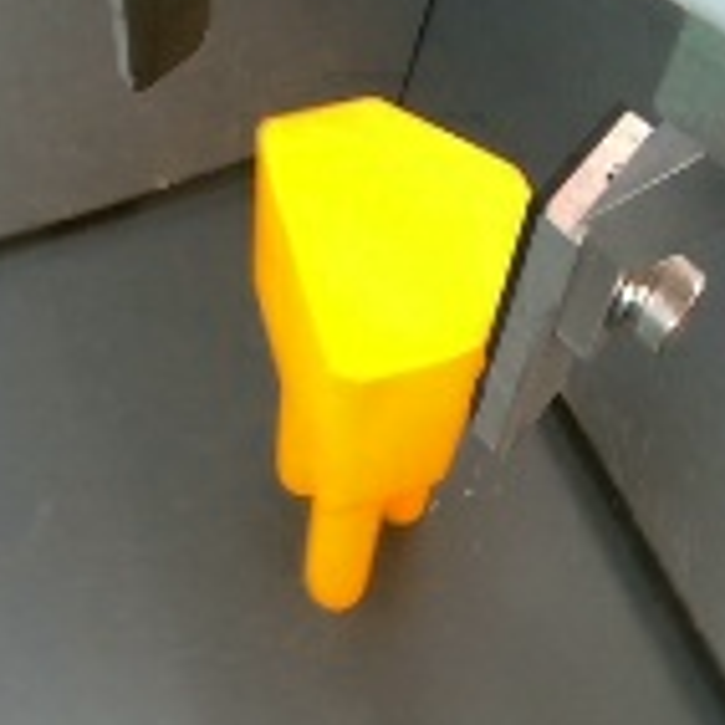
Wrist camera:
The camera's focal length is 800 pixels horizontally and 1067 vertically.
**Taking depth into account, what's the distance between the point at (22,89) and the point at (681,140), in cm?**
25.2 cm

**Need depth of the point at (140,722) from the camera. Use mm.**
221 mm

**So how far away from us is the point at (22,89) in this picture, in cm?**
28.4 cm

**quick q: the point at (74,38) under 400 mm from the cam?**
Yes

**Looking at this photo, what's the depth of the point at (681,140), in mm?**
101 mm

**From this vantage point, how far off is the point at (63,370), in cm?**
27.3 cm

